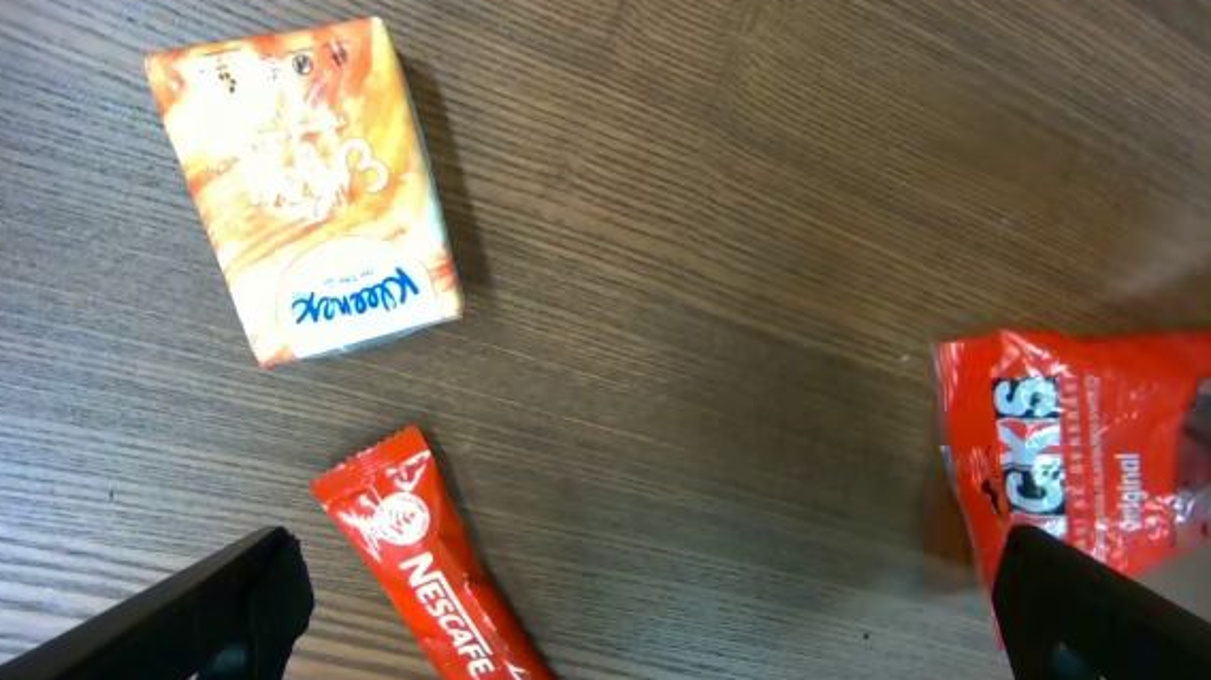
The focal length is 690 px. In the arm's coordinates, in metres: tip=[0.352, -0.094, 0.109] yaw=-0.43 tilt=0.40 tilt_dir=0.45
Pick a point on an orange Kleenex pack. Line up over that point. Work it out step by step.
Orange Kleenex pack: at (299, 186)
Going straight down, the gripper lands at: (544, 371)
Gap right in the image ≈ -0.060 m
Gap up in the image ≈ 0.053 m
Image right, in the arm's axes = (cos(yaw), sin(yaw)) = (cos(-0.43), sin(-0.43)) = (0.909, -0.417)
Image up, in the arm's axes = (-sin(yaw), cos(yaw)) = (0.417, 0.909)
Move = gap right · image right + gap up · image up = -0.060 · (0.909, -0.417) + 0.053 · (0.417, 0.909) = (-0.032, 0.073) m
Target = tip + move = (0.352, -0.094) + (-0.032, 0.073) = (0.320, -0.021) m
Length of the move = √((-0.032)² + 0.073²) = 0.080 m
Lined up already (within 0.02 m)? 0.080 ≥ 0.02, so no
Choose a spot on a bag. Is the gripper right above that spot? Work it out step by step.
Bag: at (1131, 457)
Going straight down, the gripper lands at: (544, 371)
Gap right in the image ≈ 0.183 m
Gap up in the image ≈ -0.028 m
Image right, in the arm's axes = (cos(yaw), sin(yaw)) = (cos(-0.43), sin(-0.43)) = (0.909, -0.417)
Image up, in the arm's axes = (-sin(yaw), cos(yaw)) = (0.417, 0.909)
Move = gap right · image right + gap up · image up = 0.183 · (0.909, -0.417) + (-0.028) · (0.417, 0.909) = (0.155, -0.102) m
Target = tip + move = (0.352, -0.094) + (0.155, -0.102) = (0.507, -0.196) m
Length of the move = √(0.155² + (-0.102)²) = 0.186 m
Lined up (within 0.02 m)? 0.186 ≥ 0.02, so no
